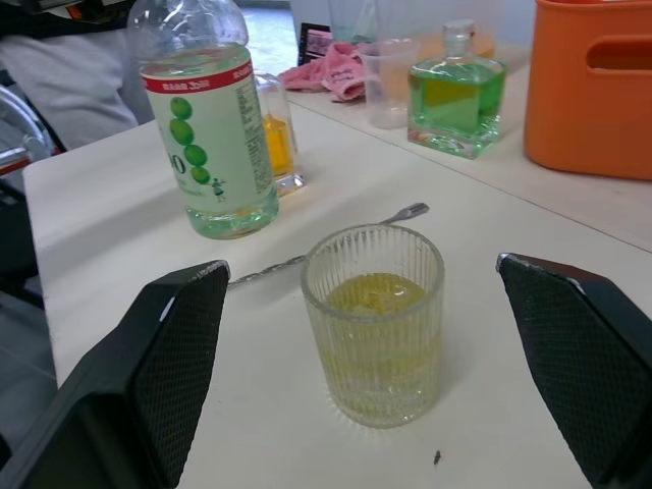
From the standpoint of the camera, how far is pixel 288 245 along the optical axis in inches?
14.15

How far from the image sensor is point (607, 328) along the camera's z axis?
0.211ft

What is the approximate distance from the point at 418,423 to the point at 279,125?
0.925ft

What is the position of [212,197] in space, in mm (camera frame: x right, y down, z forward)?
(-96, -38, 348)

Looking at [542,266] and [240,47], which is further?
[240,47]

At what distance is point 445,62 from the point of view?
16.46 inches

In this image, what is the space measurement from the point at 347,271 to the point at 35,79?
3.244 feet

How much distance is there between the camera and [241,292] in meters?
0.318

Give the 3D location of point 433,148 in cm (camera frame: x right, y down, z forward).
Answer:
(12.5, -10.6, 45.9)

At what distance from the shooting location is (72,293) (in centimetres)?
34.4

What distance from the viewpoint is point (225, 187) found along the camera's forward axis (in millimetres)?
344

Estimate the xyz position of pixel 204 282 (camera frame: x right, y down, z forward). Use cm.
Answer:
(-2.5, 0.9, 8.6)

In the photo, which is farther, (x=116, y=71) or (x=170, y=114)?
(x=116, y=71)

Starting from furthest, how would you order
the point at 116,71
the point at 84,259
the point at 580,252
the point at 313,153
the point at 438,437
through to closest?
the point at 116,71 > the point at 313,153 > the point at 84,259 > the point at 580,252 > the point at 438,437

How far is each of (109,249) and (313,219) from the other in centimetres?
20.1

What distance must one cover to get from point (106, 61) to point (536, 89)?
937 mm

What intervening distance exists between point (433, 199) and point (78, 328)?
32.2cm

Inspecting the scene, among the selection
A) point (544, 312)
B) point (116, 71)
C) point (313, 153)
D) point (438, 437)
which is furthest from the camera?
point (116, 71)

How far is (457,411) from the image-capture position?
0.222 meters

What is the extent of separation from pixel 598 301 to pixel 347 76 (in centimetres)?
60.7

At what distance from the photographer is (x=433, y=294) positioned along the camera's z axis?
169 millimetres

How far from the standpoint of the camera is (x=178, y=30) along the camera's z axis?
0.922 ft

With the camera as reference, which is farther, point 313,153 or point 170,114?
point 313,153
